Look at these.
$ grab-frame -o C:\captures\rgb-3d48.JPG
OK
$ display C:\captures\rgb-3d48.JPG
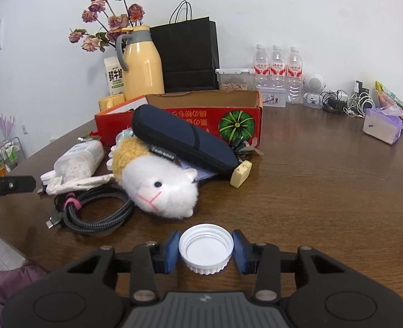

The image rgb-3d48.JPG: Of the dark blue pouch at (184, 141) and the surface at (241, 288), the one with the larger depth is the dark blue pouch at (184, 141).
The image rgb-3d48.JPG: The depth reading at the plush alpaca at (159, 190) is one hundred seventy-two millimetres.
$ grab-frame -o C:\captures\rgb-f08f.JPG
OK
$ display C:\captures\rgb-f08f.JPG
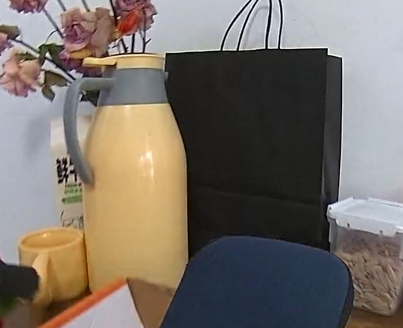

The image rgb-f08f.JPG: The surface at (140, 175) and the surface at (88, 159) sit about sixty-eight millimetres from each other.
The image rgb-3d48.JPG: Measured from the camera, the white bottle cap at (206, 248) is one hundred twenty-five millimetres away.
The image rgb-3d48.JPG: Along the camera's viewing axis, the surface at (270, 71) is six hundred seventy-six millimetres out.
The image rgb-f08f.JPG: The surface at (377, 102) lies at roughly five hundred eighty-five millimetres from the camera.
